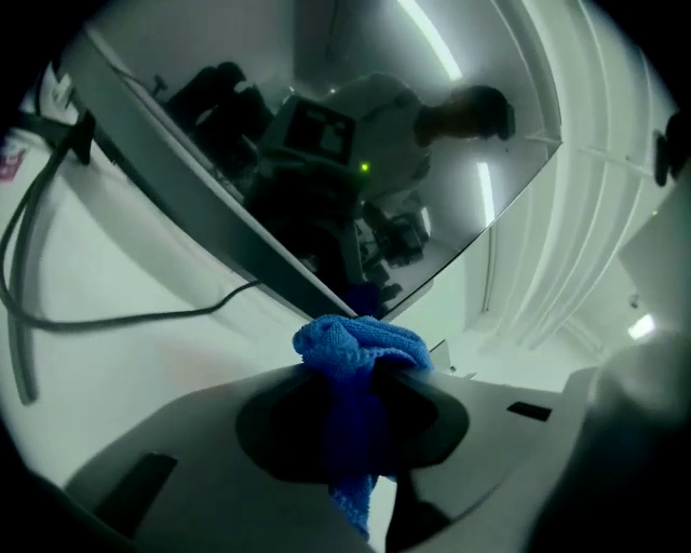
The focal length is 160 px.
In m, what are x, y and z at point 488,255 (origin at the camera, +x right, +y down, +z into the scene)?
(1.046, -0.165, 0.984)

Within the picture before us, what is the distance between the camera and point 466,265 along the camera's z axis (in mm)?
907

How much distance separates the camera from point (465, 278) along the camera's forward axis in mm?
980

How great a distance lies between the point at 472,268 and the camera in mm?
960

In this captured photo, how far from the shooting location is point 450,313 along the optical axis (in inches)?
44.82

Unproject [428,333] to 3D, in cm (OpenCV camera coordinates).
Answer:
(60.4, 41.8, 111.7)

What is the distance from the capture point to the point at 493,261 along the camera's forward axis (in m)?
1.01

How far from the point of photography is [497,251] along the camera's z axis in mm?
931

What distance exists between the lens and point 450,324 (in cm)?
125.2

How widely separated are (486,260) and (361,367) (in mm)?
1398

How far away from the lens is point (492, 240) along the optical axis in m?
0.88

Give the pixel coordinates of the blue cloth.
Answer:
(362,344)
